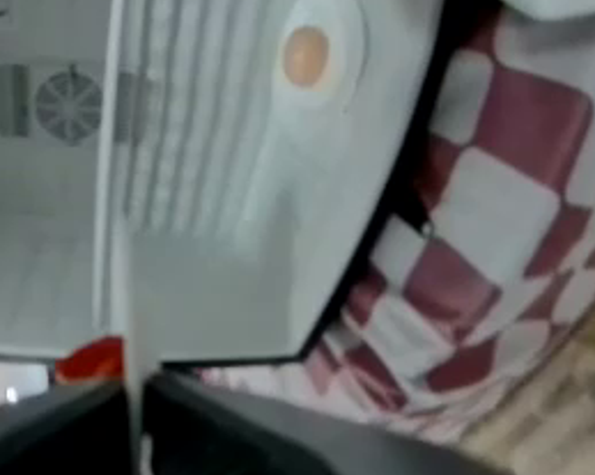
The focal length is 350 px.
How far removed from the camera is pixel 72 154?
345mm

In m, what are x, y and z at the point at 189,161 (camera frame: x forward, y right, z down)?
(0.427, -0.133, -0.098)

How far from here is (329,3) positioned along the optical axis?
0.983 ft

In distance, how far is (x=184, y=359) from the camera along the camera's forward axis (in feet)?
1.06

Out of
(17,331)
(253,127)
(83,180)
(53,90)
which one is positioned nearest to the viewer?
(17,331)

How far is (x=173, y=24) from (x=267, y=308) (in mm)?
340

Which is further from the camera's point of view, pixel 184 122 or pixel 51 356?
pixel 184 122

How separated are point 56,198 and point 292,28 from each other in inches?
13.90

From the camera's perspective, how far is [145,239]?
44.0 centimetres

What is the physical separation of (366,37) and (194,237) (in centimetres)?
33.3

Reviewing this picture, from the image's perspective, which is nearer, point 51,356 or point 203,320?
point 51,356

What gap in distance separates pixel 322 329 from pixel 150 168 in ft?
0.92

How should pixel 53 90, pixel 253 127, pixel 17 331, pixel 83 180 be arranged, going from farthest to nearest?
1. pixel 253 127
2. pixel 83 180
3. pixel 53 90
4. pixel 17 331

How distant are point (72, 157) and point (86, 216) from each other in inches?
3.57

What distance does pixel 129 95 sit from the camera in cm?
34.5

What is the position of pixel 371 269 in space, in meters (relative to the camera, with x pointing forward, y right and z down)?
(0.367, 0.072, 0.031)

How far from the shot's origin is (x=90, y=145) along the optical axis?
1.145 feet

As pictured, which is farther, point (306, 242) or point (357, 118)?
point (306, 242)

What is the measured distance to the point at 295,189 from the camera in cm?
38.2

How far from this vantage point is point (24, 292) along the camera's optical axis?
0.28 metres

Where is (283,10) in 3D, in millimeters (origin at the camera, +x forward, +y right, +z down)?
(368, 3, -257)

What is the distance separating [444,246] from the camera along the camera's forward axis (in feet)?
0.99

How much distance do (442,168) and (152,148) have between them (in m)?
0.31
